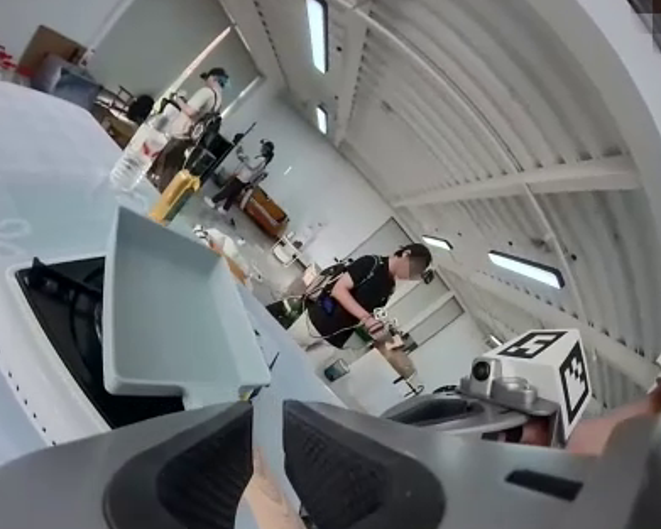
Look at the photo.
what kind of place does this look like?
a workshop or warehouse-like room

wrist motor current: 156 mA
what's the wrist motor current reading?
the wrist motor current is 156 mA.

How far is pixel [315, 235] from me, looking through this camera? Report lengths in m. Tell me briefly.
5.08 metres, roughly.

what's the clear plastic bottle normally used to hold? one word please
water

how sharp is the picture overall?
it's a bit soft and grainy, especially toward the background.

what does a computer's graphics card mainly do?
renders images for the screen

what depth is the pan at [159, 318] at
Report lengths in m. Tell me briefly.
Depth: 0.21 metres.

